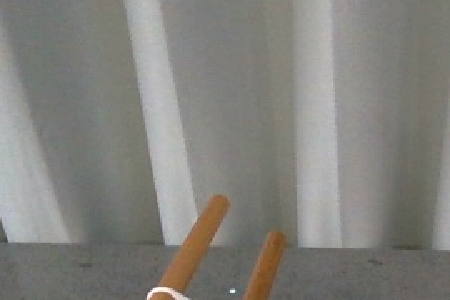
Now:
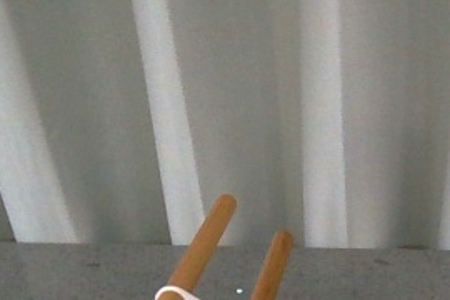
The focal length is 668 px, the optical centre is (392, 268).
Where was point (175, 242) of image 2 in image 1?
[168, 242]
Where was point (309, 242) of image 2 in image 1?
[302, 242]
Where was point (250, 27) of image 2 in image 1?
[243, 26]
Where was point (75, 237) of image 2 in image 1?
[67, 237]
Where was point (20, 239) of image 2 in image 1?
[12, 239]
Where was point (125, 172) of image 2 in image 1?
[118, 172]
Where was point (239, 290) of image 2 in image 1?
[232, 291]
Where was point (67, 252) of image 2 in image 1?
[59, 253]
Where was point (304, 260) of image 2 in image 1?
[297, 261]
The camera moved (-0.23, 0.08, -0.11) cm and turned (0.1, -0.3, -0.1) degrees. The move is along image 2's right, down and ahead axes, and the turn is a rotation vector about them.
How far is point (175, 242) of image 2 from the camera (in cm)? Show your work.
In image 1: (168, 242)
Lens distortion: small
With the camera's turn undone = (168, 242) rotated by (-0.1, 0.3, 0.1) degrees = (172, 243)
Disparity in x = 172 − 175 = -3 px, too small to triangulate
Depth ≈ 69.6 cm
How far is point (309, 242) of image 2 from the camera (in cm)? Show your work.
In image 1: (302, 242)
Lens distortion: small
With the camera's turn undone = (302, 242) rotated by (-0.1, 0.3, 0.1) degrees = (306, 243)
Disparity in x = 306 − 309 = -3 px, too small to triangulate
Depth ≈ 70.9 cm
